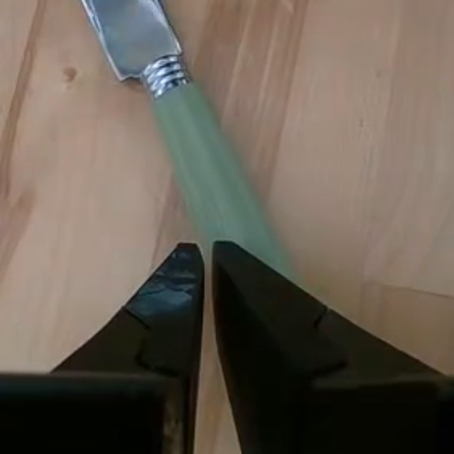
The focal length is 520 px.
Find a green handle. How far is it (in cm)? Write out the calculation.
Pixel: (224, 208)
Edges: (187, 204), (245, 175)
Apparent size = √((245 - 187)² + (204 - 175)²) = 65 px
Actual size ≈ 1.5 cm
Depth = focal length · actual size / apparent size = 520 · 1.5 / 65 = 12.0 cm
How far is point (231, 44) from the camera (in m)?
0.13
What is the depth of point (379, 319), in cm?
10.7
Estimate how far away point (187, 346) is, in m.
0.07
